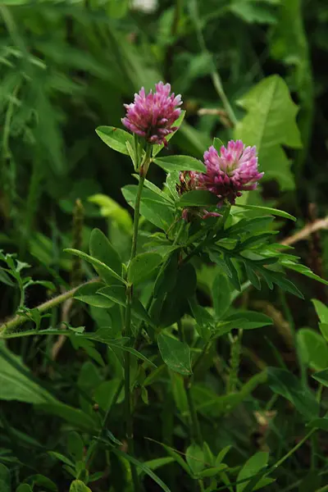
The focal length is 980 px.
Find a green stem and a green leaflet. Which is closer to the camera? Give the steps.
Green stem: at (128, 315), depth: about 48.4 cm
Green leaflet: at (271, 128), depth: about 70.6 cm
Comparison: 48.4 < 70.6
Closer to the camera: green stem
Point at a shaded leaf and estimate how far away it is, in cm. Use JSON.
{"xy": [175, 354], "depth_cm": 48.2}
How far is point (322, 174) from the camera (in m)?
0.89
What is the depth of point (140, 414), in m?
0.60
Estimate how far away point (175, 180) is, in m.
0.49
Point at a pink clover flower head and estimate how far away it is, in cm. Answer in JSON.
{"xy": [230, 171], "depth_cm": 45.4}
